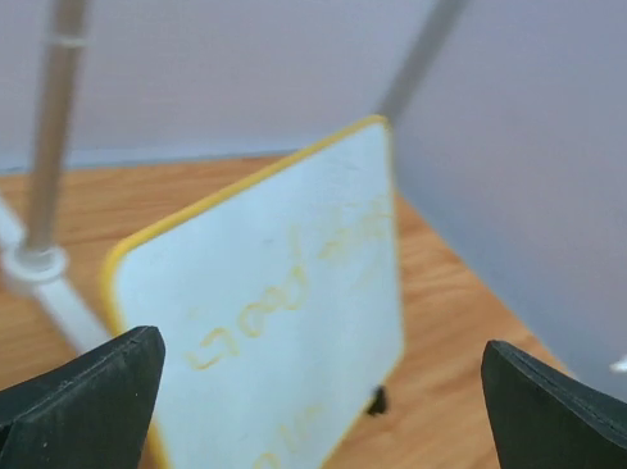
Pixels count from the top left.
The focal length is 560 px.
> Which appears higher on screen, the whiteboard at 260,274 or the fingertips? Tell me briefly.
In the image, the whiteboard at 260,274 appears higher than the fingertips.
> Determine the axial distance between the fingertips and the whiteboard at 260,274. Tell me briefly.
It's 0.165 m.
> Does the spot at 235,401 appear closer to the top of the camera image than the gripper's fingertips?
No.
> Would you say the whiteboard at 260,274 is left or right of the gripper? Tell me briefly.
Left!
